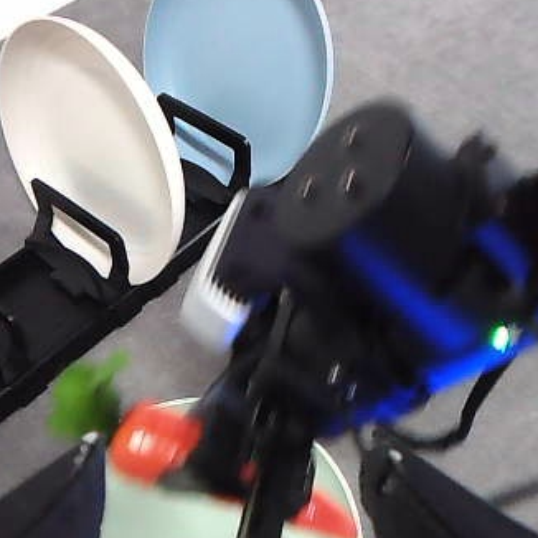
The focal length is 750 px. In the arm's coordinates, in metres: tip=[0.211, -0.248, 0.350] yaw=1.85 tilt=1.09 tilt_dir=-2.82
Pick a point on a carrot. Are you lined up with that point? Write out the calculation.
Carrot: pixel (167, 446)
Where the gripper would land if lowered straight down: below the image
Gap right in the image ≈ -0.037 m
Gap up in the image ≈ 0.085 m
Image right, in the arm's axes = (cos(yaw), sin(yaw)) = (cos(1.85), sin(1.85)) = (-0.276, 0.961)
Image up, in the arm's axes = (-sin(yaw), cos(yaw)) = (-0.961, -0.276)
Move = gap right × image right + gap up × image up = -0.037 × (-0.276, 0.961) + 0.085 × (-0.961, -0.276) = (-0.071, -0.059) m
Goal = tip + move = (0.211, -0.248) + (-0.071, -0.059) = (0.140, -0.307) m
Length of the move = √((-0.071)² + (-0.059)²) = 0.092 m
Lined up (within 0.02 m)? 0.092 ≥ 0.02, so no
